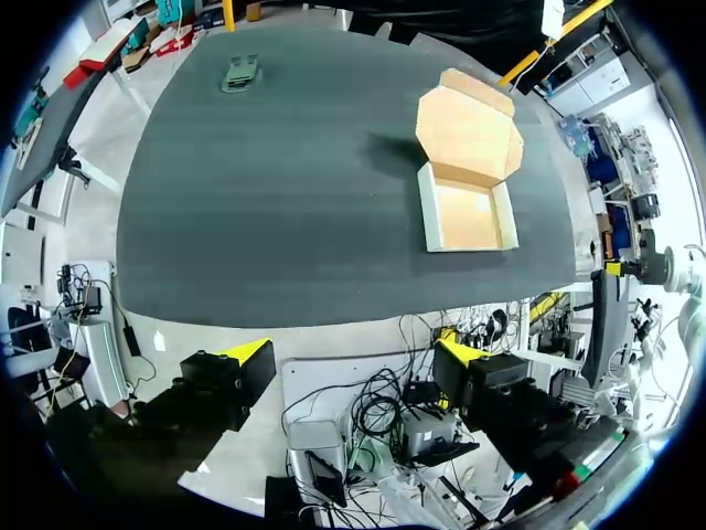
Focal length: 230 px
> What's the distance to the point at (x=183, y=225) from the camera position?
about 278 mm
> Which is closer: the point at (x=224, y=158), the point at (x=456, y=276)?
the point at (x=224, y=158)
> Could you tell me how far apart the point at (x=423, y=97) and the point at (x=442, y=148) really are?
about 90 mm
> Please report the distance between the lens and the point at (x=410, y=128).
about 387 mm
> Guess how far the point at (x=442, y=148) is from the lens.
about 330 mm
